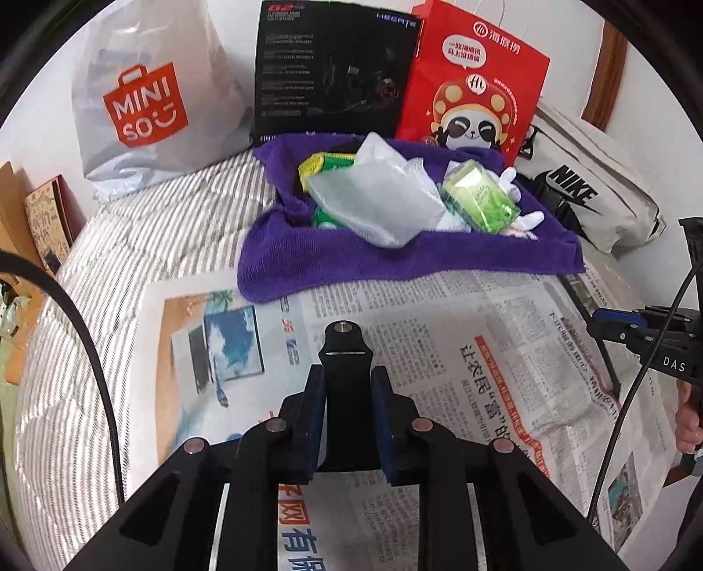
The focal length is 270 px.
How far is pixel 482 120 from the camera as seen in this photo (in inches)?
12.19

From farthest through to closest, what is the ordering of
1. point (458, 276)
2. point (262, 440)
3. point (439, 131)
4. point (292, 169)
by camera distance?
point (439, 131) > point (292, 169) > point (458, 276) > point (262, 440)

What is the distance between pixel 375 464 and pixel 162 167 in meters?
0.368

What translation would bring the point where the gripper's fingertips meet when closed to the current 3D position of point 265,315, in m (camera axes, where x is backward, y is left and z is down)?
(-0.038, 0.053, -0.028)

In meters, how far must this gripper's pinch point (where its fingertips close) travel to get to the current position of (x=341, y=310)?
0.057

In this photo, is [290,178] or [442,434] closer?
[442,434]

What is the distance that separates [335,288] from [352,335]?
6.0 cm

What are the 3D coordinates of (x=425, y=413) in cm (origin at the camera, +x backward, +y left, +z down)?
(-14.2, -4.5, 6.2)

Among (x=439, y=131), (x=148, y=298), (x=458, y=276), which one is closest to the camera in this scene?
(x=148, y=298)

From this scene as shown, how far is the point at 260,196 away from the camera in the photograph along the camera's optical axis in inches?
9.92

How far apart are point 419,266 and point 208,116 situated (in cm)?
29.4

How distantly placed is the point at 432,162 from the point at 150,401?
406 millimetres

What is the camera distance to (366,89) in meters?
0.282

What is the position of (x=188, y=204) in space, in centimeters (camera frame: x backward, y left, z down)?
(-23.5, 16.8, -10.7)

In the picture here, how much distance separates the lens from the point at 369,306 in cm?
18.3

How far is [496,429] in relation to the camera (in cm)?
13.7

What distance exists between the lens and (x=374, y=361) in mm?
159

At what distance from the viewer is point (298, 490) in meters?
0.108

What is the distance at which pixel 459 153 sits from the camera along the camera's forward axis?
1.079 feet

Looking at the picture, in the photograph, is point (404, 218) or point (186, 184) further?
point (186, 184)

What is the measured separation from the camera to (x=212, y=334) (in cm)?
15.5

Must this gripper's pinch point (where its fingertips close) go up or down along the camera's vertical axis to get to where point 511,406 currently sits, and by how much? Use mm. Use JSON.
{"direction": "down", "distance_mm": 33}

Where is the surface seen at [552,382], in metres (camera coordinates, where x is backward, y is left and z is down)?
(-0.160, -0.160, 0.060)

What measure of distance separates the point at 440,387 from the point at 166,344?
17.5 cm

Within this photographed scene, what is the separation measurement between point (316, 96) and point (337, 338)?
335 millimetres

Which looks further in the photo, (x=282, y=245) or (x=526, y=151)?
(x=526, y=151)

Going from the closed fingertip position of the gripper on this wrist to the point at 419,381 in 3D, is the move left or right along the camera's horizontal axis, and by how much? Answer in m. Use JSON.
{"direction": "right", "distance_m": 0.043}
